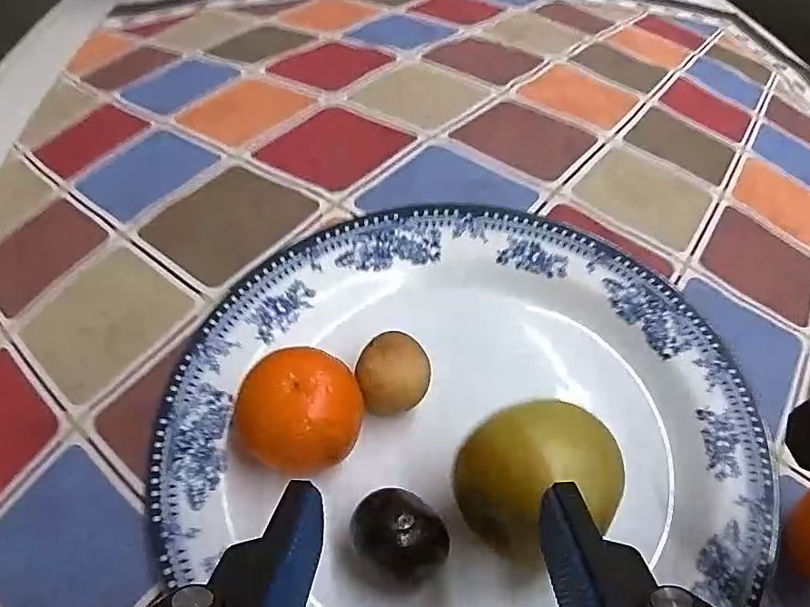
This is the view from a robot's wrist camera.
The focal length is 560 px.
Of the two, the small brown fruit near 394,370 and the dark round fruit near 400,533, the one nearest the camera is the dark round fruit.
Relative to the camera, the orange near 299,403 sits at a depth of 16.0 cm.
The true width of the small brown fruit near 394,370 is 2.4 cm.
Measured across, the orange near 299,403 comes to 3.9 cm.
